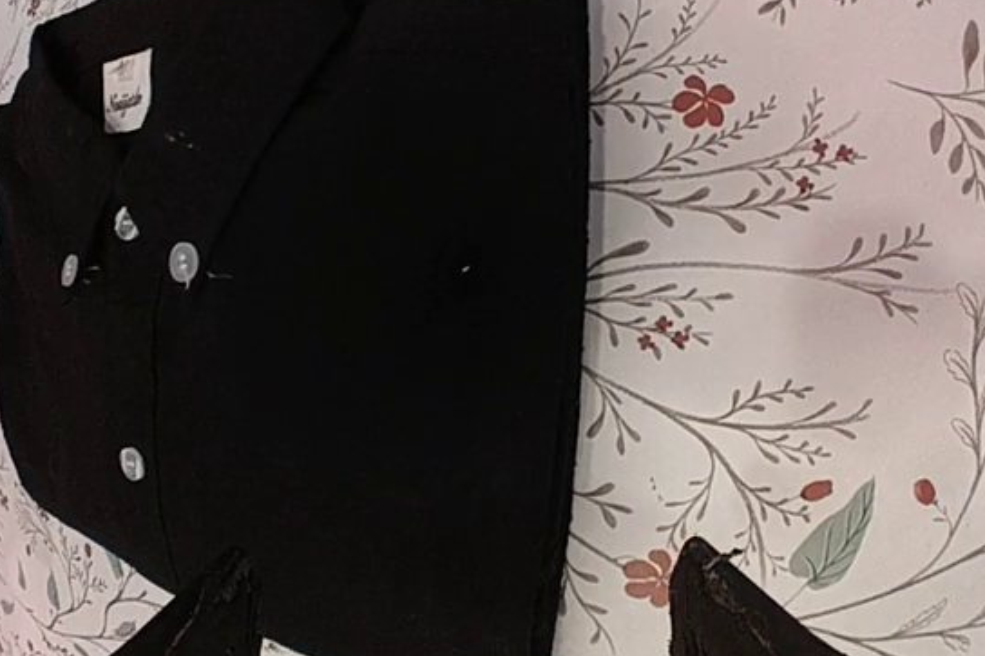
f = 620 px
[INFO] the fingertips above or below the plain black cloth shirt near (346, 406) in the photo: below
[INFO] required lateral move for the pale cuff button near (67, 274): left
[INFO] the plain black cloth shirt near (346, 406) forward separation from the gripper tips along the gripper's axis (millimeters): 60
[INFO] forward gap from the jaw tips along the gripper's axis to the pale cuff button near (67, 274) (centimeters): 11
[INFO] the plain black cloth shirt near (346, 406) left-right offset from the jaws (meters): left 0.03
